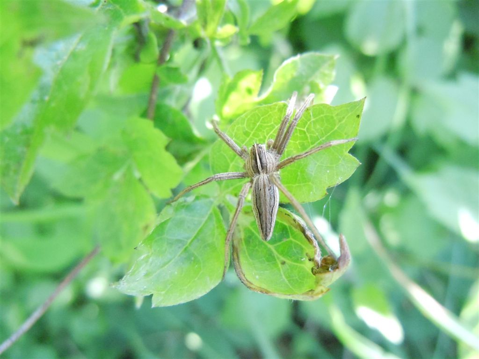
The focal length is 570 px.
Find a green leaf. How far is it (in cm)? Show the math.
Location: (302, 140)
Edges: (212, 148), (351, 144)
Span in pixels = √((351 − 212)² + (148 − 144)²) = 139 px
True span ≈ 1.8 cm
Depth = focal length × true span / span in pixels = 570 × 1.8 / 139 = 7.4 cm
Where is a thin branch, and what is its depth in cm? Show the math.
Location: (156, 76)
Edges: (148, 118), (170, 28)
Span in pixels = √((170 − 148)² + (118 − 28)²) = 93 px
True span ≈ 1.4 cm
Depth = focal length × true span / span in pixels = 570 × 1.4 / 93 = 8.6 cm
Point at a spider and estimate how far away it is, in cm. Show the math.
Location: (266, 176)
Edges: (223, 275), (311, 94)
Span in pixels = √((311 − 223)² + (275 − 94)²) = 201 px
True span ≈ 2.9 cm
Depth = focal length × true span / span in pixels = 570 × 2.9 / 201 = 8.2 cm
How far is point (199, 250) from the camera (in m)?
0.072
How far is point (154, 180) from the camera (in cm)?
8.3
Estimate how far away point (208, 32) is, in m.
0.079
